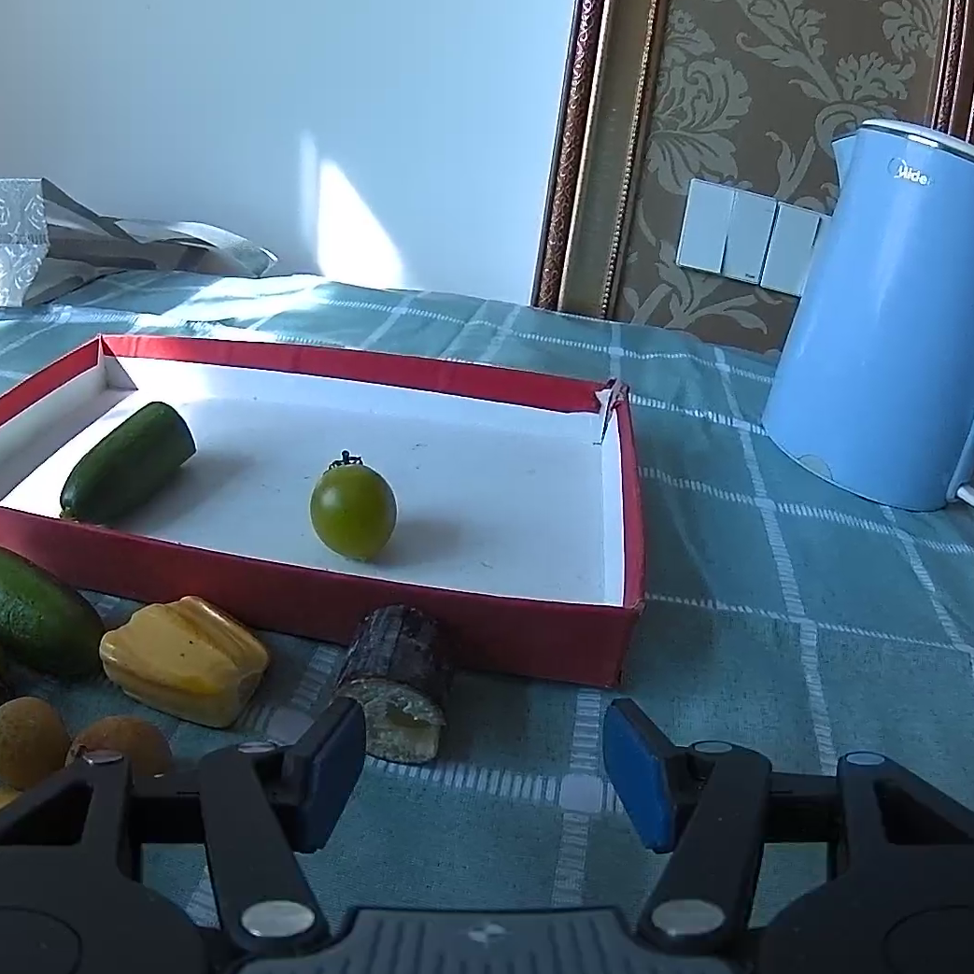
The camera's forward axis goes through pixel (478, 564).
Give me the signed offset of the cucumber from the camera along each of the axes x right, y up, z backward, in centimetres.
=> -15.0, 3.6, -26.8
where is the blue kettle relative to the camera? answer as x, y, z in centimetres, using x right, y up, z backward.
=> 25.0, 12.9, -34.1
